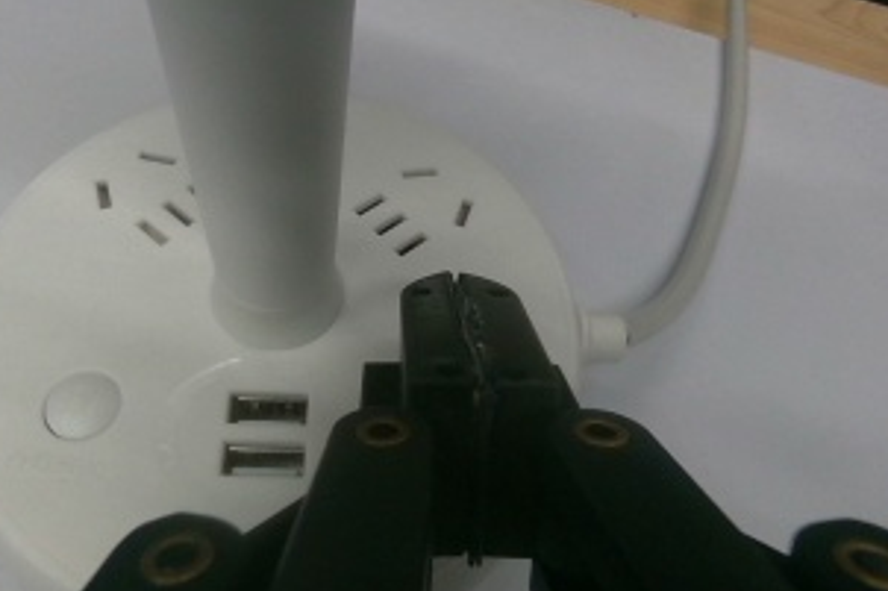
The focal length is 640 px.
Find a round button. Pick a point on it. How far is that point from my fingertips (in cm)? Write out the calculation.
Where the fingertips would meet: at (440, 336), depth ≈ 11.2 cm
Round button: at (80, 404), depth ≈ 10.5 cm
Ahead = object depth - fingertip depth = 10.5 - 11.2 = -0.7 cm
Right of the fingertips ≈ -6.0 cm
Down from the fingertips ≈ 1.1 cm
Distance = √(ahead² + right² + down²) = √((-0.7)² + (-6.0)² + 1.1²) = 6.1 cm
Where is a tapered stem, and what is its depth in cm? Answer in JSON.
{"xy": [248, 124], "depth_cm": 7.4}
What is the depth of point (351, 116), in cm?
14.6
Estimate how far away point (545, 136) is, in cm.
19.3
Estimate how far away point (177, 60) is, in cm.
6.8
